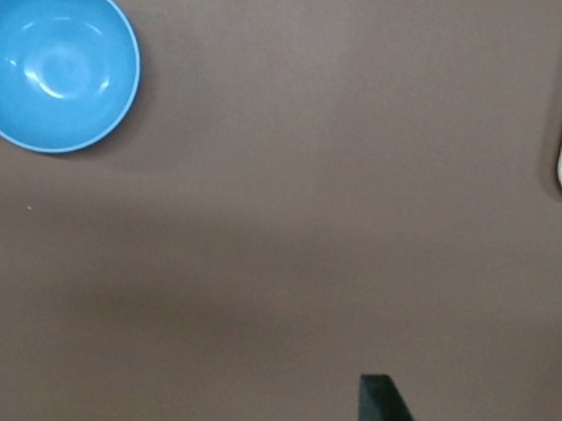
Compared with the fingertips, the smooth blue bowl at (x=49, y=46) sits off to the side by 12.8 centimetres to the left.
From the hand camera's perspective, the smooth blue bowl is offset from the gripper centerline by 12.1 centimetres up.
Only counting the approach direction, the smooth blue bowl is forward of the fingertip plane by 34.7 centimetres.
